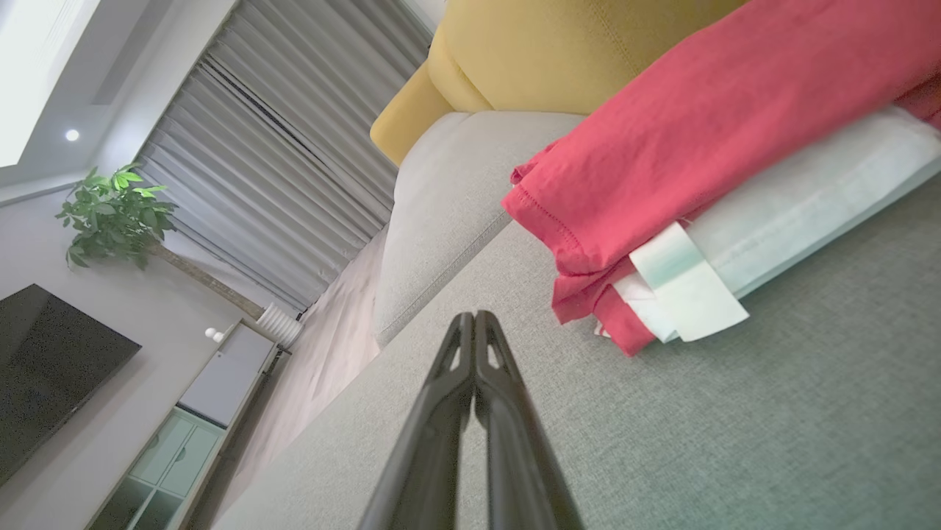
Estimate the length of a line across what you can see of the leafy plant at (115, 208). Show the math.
Real size ≈ 67.0 cm
Opposite edges: (113, 257), (118, 170)
Size in the image = √((118 − 113)² + (257 − 170)²) = 87 px
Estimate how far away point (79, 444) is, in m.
1.810
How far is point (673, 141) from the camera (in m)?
0.176
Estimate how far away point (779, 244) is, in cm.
14.6
